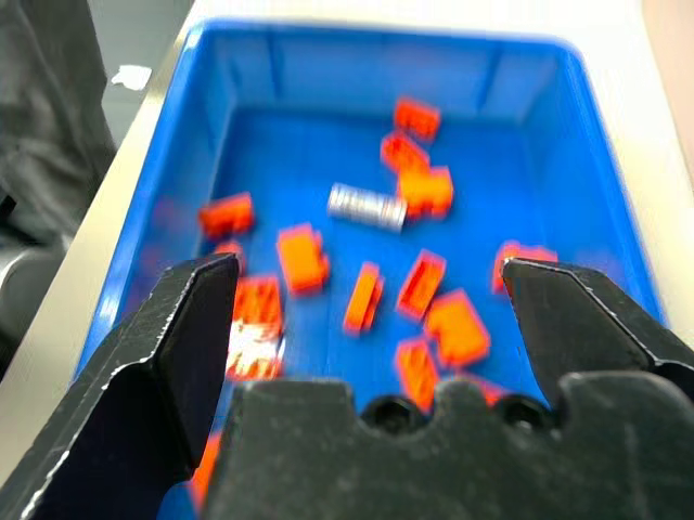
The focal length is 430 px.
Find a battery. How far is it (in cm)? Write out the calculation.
Location: (358, 205)
Edges: (329, 197), (404, 216)
Apparent size = √((404 - 329)² + (216 - 197)²) = 77 px
Actual size ≈ 4.5 cm
Distance = focal length · actual size / apparent size = 430 · 4.5 / 77 = 25.1 cm
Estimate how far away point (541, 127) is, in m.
0.264
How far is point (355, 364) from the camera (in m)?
0.213
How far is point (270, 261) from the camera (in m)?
0.239
